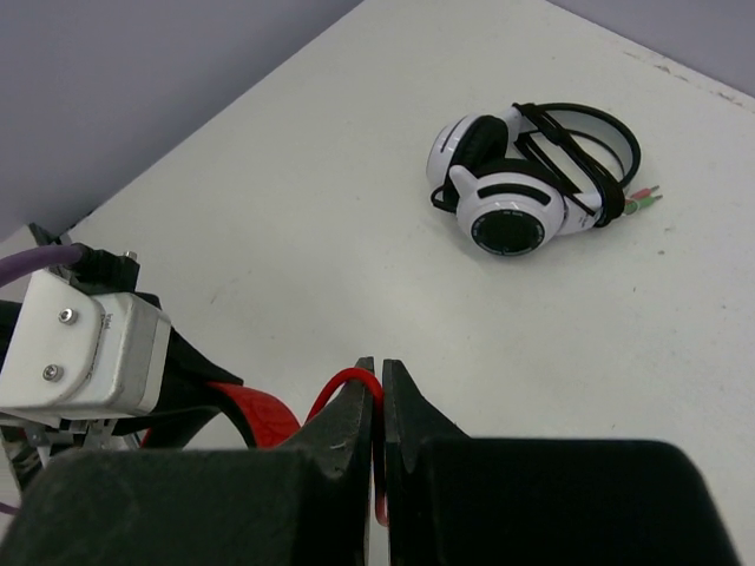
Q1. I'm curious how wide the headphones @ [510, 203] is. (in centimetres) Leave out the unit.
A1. 20.7

